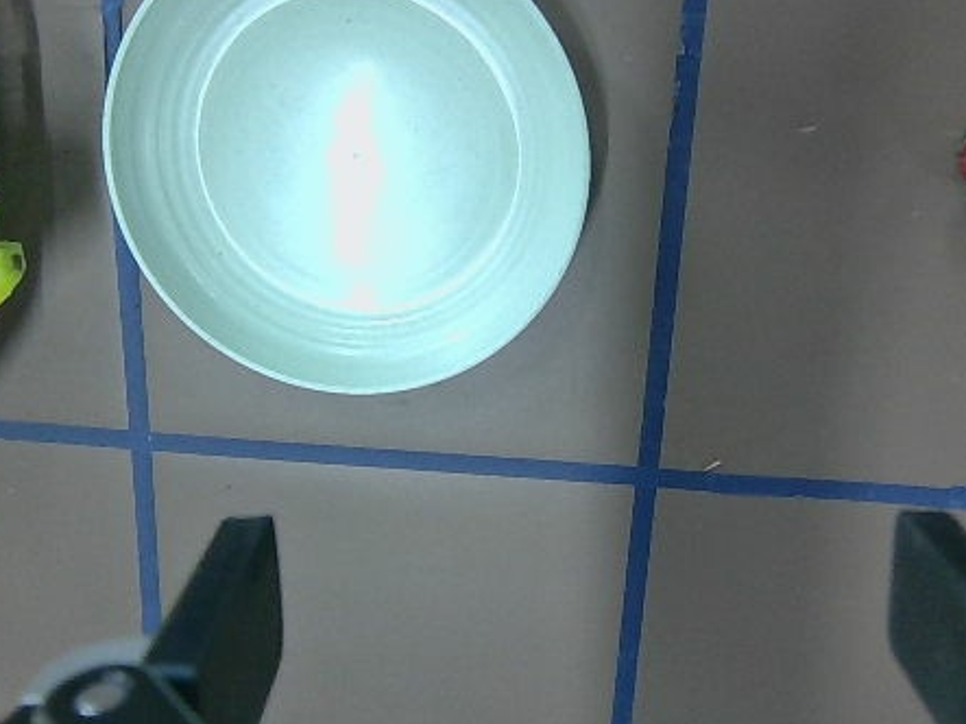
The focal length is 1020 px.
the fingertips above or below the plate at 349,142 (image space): Below
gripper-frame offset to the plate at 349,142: Left: 0.086 m, up: 0.042 m and forward: 0.283 m
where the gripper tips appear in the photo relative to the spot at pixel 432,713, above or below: Above
